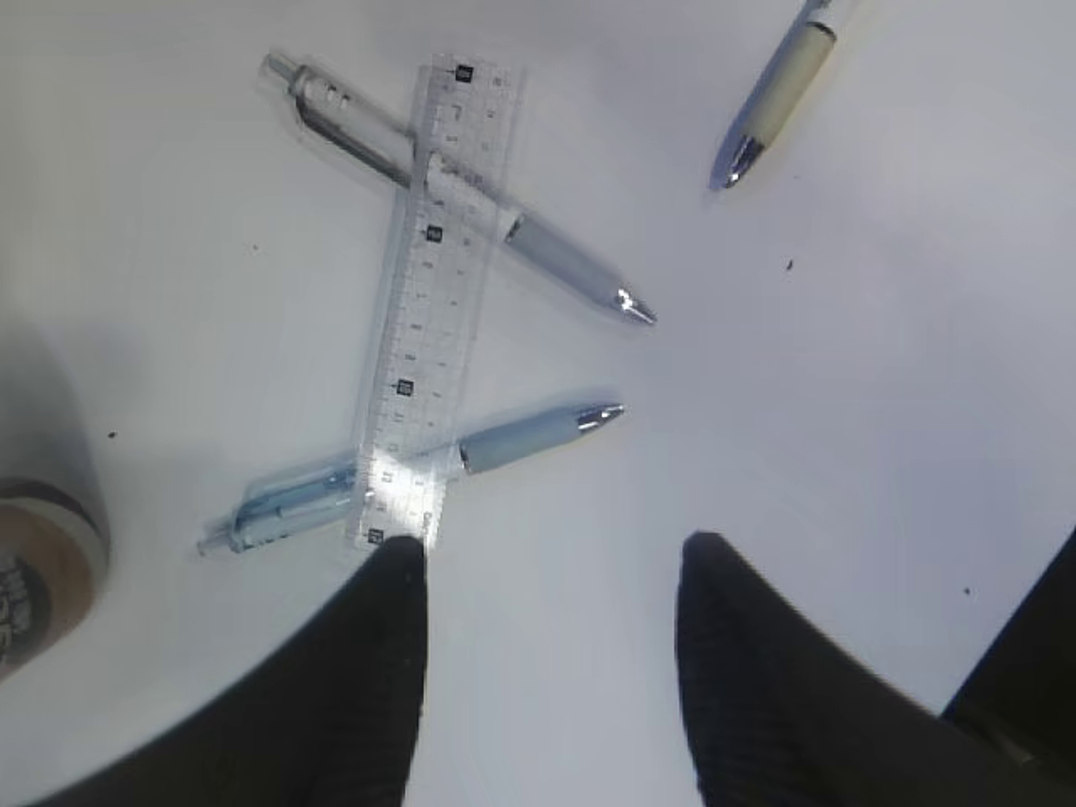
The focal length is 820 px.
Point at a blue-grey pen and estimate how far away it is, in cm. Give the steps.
Position in the image: (330, 108)
Edges: (264, 66), (656, 318)
Size in pixels = sqrt((656 - 264)^2 + (318 - 66)^2) = 466 px
True size: about 15.1 cm
Distance = focal length * true size / size in pixels = 820 * 15.1 / 466 = 26.6 cm
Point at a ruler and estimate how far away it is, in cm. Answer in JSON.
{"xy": [464, 116], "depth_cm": 26.2}
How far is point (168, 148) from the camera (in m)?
0.28
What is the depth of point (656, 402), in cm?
27.8
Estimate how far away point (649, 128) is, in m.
0.27
